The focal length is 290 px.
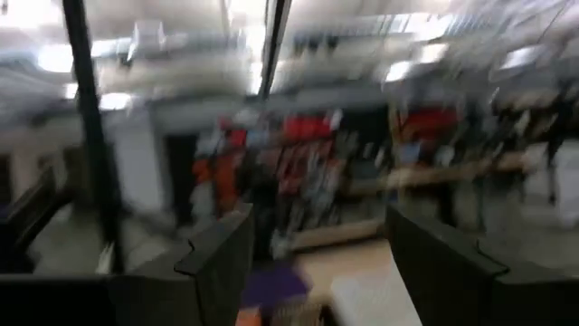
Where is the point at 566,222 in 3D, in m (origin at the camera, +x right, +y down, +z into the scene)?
(2.721, 0.576, 2.845)

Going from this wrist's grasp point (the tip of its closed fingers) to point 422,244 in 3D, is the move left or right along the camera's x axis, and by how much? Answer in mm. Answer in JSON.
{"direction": "right", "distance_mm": 26}

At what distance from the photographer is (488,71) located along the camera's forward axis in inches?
169.30

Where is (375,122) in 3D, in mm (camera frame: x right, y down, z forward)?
(1336, -647, 4579)

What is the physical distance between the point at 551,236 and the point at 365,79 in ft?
9.941

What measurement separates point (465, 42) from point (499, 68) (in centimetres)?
63.4

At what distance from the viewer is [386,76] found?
453.7 cm

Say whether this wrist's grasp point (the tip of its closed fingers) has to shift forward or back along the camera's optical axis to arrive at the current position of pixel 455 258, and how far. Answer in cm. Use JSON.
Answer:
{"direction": "back", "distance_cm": 4.3}

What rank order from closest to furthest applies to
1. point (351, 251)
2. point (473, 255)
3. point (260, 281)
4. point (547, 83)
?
point (473, 255)
point (260, 281)
point (351, 251)
point (547, 83)

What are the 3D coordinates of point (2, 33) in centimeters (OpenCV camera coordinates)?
(-296.6, -133.4, 297.8)

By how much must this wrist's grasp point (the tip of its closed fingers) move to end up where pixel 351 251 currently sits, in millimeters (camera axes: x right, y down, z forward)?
(149, 212, 660)

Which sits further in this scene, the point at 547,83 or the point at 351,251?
the point at 547,83

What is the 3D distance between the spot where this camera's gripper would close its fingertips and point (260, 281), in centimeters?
61.1

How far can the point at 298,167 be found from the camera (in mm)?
2412

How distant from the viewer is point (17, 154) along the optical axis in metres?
4.502

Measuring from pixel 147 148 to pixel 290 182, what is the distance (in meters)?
2.983

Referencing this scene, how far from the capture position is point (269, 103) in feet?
14.871

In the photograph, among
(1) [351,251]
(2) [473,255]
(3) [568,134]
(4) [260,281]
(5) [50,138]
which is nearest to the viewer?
(2) [473,255]

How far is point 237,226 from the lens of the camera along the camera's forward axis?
82mm

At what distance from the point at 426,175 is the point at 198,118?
10.943ft

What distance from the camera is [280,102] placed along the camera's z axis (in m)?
4.538

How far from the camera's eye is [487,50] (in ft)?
14.021

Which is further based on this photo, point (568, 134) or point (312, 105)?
point (312, 105)

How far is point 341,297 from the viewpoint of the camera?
0.425 m

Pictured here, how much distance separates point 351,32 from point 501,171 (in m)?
2.589

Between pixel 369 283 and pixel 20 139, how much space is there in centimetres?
598.4

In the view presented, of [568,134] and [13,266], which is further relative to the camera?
[568,134]
